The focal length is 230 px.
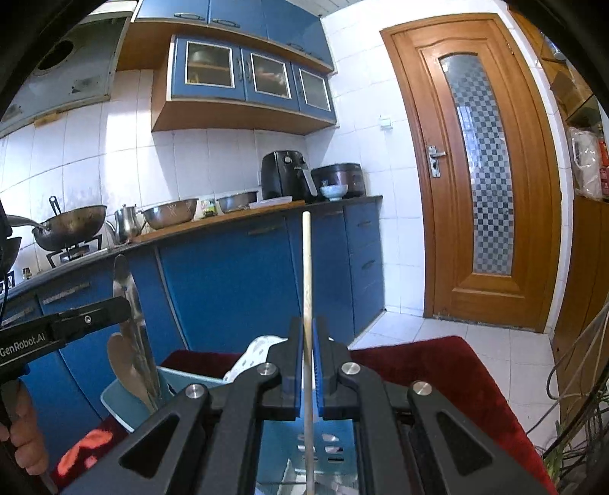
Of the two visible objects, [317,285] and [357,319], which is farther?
[357,319]

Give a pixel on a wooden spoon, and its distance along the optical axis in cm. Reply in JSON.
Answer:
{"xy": [118, 354], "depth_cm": 13.4}

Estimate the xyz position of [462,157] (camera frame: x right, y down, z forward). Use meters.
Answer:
(0.849, -0.579, 0.955)

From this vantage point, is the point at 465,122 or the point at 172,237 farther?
the point at 465,122

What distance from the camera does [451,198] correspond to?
107.3cm

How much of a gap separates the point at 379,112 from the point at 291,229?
1.01 meters

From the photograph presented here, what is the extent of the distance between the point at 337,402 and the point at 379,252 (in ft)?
4.78

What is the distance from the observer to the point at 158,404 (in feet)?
0.47

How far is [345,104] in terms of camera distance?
129.8 cm

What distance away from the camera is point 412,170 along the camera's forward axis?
1.19 m

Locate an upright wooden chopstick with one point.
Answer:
(306, 267)

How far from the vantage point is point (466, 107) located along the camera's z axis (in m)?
0.82

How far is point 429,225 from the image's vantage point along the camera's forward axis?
120.7 cm

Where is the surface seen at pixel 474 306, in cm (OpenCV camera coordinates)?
(101.0, 24.9, 111.3)

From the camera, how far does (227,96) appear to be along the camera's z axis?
2.588 feet

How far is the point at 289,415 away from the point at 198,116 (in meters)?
1.20

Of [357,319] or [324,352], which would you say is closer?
[324,352]

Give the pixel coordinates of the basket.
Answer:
(114, 400)

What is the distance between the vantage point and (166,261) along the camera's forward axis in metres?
0.55

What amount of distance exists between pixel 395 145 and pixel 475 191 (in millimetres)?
548
